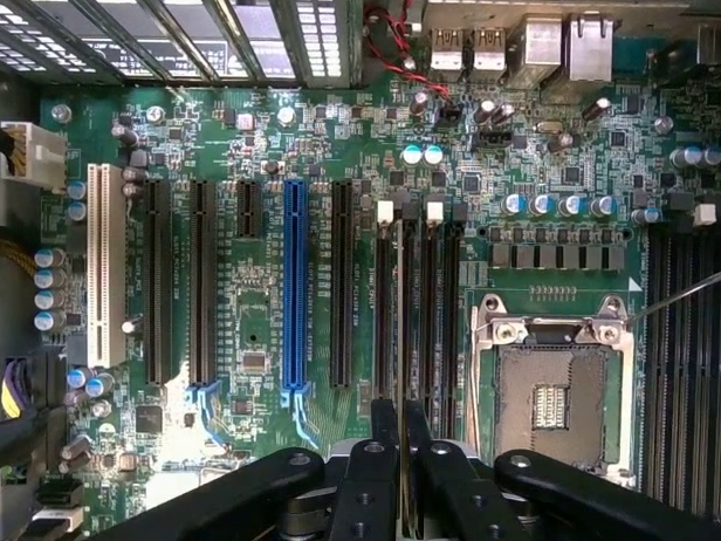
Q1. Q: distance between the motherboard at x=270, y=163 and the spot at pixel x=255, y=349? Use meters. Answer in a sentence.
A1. Measured in 3D, the distance from the motherboard at x=270, y=163 to the spot at pixel x=255, y=349 is 0.083 meters.

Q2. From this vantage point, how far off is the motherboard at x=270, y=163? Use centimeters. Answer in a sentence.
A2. In camera coordinates, the motherboard at x=270, y=163 has a depth of 20.4 centimeters.

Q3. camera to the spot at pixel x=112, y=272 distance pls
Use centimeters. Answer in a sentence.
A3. Along the camera's viewing axis, the spot at pixel x=112, y=272 is 19.5 centimeters out.

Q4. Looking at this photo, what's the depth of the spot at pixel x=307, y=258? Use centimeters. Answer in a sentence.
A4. The spot at pixel x=307, y=258 lies at roughly 20.5 centimeters from the camera.

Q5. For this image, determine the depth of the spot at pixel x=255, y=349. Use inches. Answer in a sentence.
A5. Along the camera's viewing axis, the spot at pixel x=255, y=349 is 8.2 inches out.

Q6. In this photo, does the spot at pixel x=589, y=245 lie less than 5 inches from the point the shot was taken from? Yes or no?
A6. no

